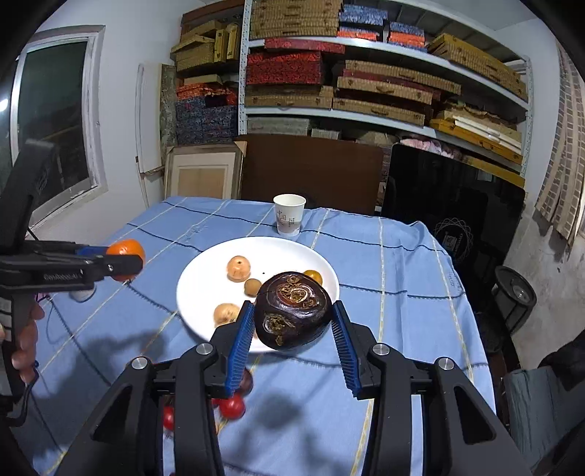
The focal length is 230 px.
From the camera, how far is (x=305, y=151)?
3.976 ft

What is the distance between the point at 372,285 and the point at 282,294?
32.2 centimetres

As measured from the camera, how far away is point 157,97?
1103 mm

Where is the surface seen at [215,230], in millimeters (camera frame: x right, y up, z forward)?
(-195, 47, 533)

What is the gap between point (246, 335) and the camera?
0.093 metres

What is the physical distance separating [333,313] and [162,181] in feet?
5.971

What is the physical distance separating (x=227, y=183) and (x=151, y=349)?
4.022ft

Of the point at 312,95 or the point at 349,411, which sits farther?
the point at 312,95

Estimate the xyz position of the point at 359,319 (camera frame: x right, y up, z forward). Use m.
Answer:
(0.102, -0.109, 0.329)

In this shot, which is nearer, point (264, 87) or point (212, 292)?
point (212, 292)

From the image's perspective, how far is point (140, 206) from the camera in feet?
4.397

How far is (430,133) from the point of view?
980 mm

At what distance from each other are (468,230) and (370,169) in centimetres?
70.7

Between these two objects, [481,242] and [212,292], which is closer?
[212,292]

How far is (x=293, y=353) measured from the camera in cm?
27.6

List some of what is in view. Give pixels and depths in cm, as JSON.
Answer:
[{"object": "dark purple-brown fruit", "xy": [293, 309], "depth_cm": 10.8}, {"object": "plate", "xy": [205, 278], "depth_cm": 36.7}]

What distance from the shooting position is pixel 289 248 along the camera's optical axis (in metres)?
0.433

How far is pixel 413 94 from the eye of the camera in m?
0.860
